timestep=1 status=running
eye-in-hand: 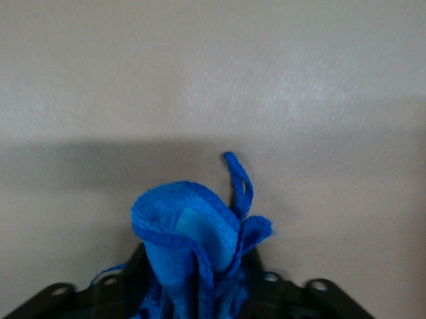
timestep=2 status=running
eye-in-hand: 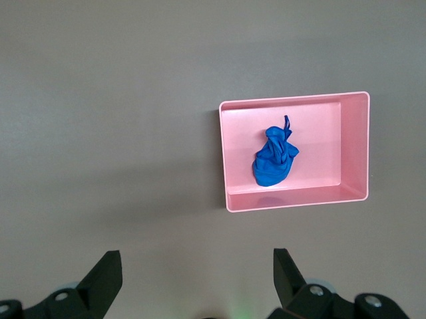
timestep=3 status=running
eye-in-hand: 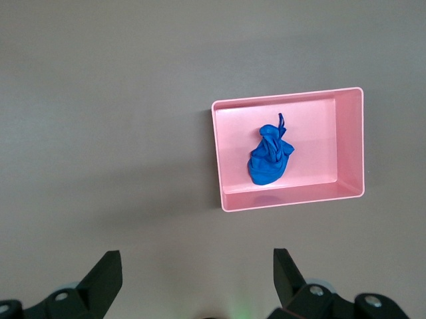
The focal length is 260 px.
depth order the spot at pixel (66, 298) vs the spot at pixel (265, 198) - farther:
the spot at pixel (265, 198)
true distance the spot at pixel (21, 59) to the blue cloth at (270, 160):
623 millimetres
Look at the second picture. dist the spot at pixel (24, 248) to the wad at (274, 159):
682 millimetres
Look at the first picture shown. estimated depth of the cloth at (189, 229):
111 millimetres
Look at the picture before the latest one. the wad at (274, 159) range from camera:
621 millimetres
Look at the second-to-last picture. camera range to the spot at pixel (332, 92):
627 millimetres
